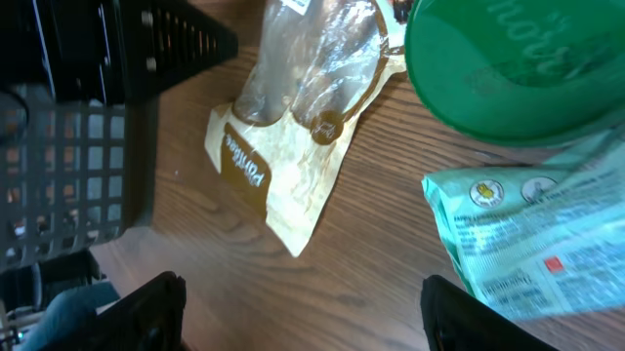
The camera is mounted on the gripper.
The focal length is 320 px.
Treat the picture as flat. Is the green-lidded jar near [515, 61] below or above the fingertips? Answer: In the picture, the green-lidded jar near [515, 61] is above the fingertips.
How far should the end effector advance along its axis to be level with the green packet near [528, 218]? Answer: 3.6 centimetres more.
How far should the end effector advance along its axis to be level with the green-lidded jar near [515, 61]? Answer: 2.1 centimetres more.
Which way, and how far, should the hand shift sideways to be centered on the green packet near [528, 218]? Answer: About 8.8 centimetres right.
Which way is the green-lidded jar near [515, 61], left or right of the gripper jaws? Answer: Right, no doubt.
